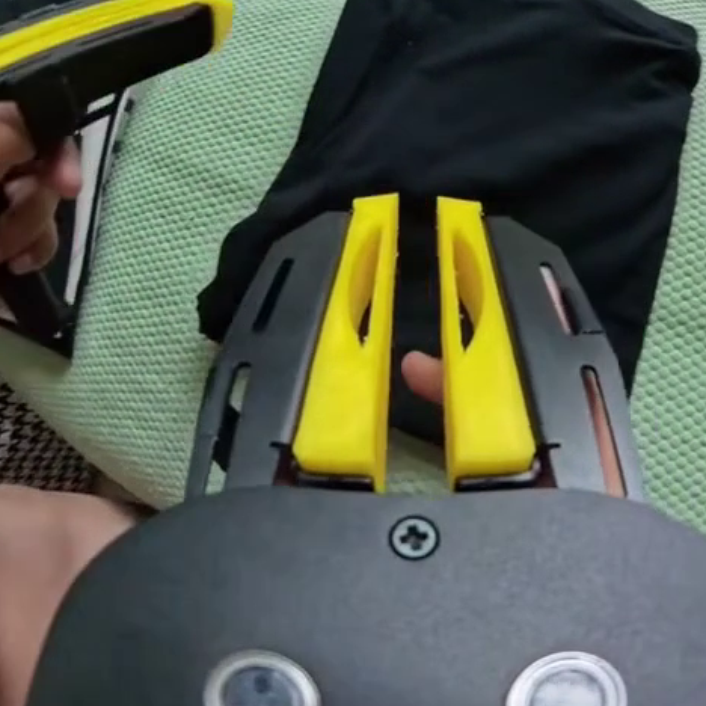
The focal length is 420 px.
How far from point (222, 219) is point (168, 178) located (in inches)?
3.03

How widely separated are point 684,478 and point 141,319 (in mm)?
409

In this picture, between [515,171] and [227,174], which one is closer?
[515,171]

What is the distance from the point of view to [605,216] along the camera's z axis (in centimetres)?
23.0

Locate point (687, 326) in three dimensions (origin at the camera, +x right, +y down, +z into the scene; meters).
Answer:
(0.207, -0.003, 0.214)

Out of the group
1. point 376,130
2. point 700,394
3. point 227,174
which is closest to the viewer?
point 700,394

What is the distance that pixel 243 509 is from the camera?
0.061 metres

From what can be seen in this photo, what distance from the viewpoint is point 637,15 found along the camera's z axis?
7.89 inches

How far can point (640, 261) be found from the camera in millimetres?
223

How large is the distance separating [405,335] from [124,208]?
281 millimetres

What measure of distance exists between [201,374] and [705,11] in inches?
21.54

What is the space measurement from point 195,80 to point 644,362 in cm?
43.4

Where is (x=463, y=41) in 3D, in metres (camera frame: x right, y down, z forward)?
(0.082, -0.238, 0.257)

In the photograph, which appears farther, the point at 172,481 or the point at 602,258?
the point at 172,481

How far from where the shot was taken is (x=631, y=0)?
0.203 meters

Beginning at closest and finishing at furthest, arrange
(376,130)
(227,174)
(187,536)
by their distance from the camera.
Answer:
(187,536), (376,130), (227,174)

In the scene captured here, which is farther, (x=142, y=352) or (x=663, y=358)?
(x=142, y=352)

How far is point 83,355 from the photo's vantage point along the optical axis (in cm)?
36.1

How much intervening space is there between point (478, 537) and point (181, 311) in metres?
0.311

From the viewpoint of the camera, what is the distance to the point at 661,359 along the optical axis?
0.718 ft

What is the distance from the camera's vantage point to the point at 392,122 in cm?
27.1

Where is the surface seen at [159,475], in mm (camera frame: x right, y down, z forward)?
(-158, 107, 336)

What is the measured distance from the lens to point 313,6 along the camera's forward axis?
0.306m
